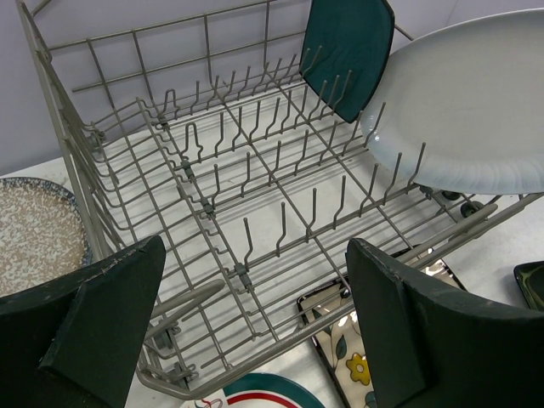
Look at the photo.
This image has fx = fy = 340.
With respect to the gripper tips, the lateral displacement of the teal plate @ column 348, row 38 is 12.4 cm right.
The distance separating the rack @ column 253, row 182 from the fingertips is 38.1 cm.
Depth-wise, along the approach, the teal plate @ column 348, row 38 lies in front of the fingers by 41.5 cm.
